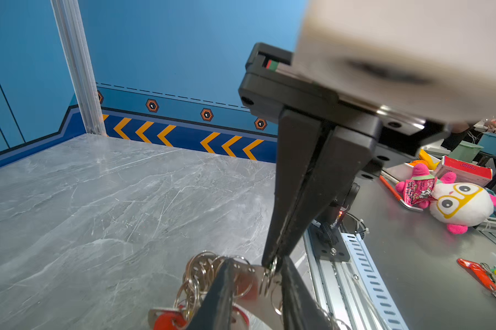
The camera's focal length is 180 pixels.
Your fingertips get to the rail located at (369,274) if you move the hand 211 millimeters to the right, 242 millimeters down and 155 millimeters forward.
